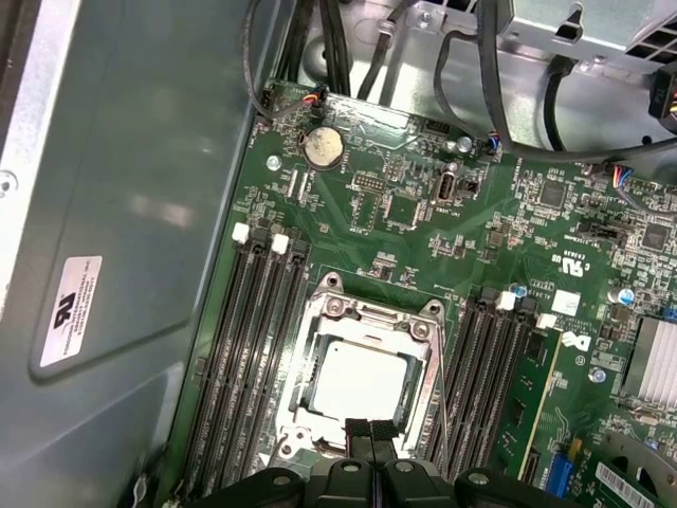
Q1. I'd like to know the distance between pixel (174, 464) and the cpu cover located at (374, 316). Use cm. Round it.
A1. 13

Q2. I'd like to know the distance between pixel (441, 436) and pixel (439, 78). Use cm. Round it.
A2. 19

Q3. I'd like to know the distance between the round coin battery located at (323, 147) and the finned heat sink located at (656, 360). Use cm. Round it.
A3. 20

